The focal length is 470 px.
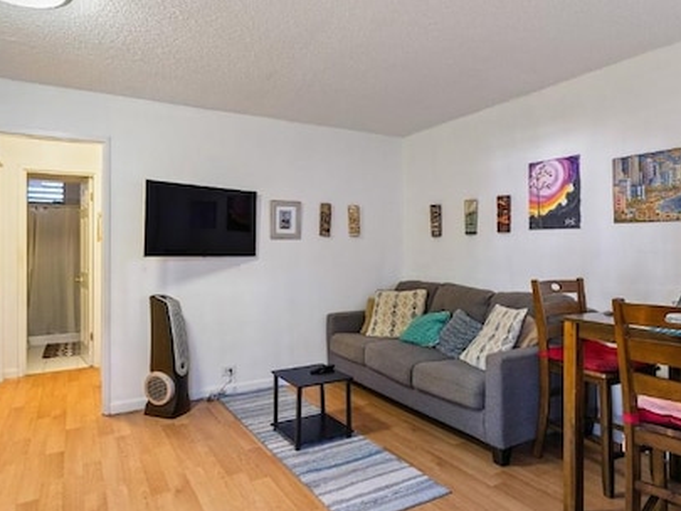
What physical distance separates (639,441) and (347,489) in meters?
1.35

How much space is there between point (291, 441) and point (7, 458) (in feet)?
5.42

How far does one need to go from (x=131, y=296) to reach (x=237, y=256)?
2.87 feet

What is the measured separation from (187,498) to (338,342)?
203cm

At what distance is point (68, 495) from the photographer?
2332mm

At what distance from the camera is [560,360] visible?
8.83ft

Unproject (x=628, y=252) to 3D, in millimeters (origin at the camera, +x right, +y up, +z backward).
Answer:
(1779, 18, -2922)

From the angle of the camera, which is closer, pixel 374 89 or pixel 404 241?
pixel 374 89

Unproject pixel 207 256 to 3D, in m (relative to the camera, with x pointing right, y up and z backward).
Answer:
(-1.08, 0.00, -3.78)

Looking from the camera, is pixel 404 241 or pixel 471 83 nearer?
pixel 471 83

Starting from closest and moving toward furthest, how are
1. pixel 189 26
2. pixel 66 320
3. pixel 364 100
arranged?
pixel 189 26 → pixel 364 100 → pixel 66 320

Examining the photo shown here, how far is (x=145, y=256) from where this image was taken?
3534 mm

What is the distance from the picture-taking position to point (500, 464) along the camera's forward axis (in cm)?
266

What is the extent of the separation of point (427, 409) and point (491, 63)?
227cm

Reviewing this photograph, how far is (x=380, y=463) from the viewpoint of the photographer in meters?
2.68

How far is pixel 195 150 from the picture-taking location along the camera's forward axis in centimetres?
381

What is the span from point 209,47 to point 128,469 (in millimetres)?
2432

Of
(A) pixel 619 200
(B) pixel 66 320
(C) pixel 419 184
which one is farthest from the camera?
(B) pixel 66 320

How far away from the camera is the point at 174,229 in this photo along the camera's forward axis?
11.7ft

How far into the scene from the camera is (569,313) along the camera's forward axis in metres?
2.87

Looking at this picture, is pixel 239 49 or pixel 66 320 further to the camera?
pixel 66 320

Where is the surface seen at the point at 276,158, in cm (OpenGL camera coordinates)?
(-57, 87, -417)

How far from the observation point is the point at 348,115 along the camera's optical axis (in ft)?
13.3
